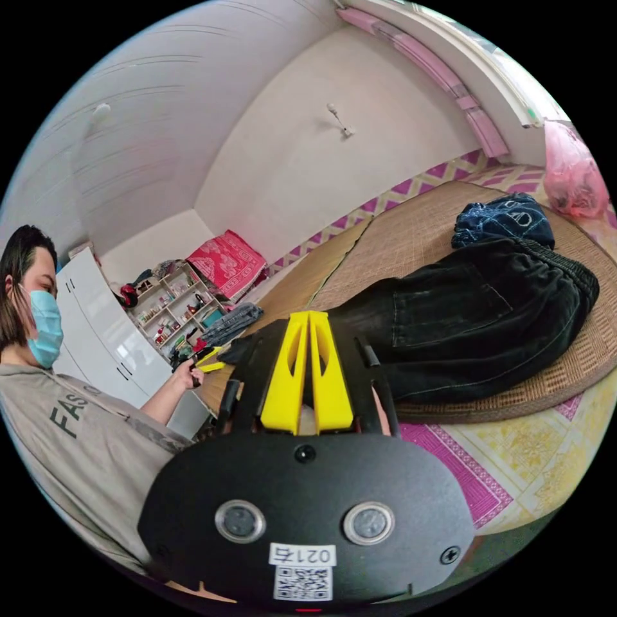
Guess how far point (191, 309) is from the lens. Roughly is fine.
That's 2.5 m.
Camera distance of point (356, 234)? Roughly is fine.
Point (356, 234) sits about 1.5 m away.
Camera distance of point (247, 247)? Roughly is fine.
That's 3.0 m.
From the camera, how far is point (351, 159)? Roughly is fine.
1.5 m or so.
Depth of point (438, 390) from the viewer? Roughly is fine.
0.2 m from the camera.
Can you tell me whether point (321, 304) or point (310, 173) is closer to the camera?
It's point (321, 304).
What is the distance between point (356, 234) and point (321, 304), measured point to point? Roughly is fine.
It's about 1.1 m.
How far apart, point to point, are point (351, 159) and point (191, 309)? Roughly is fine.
Roughly 3.0 m in a straight line.
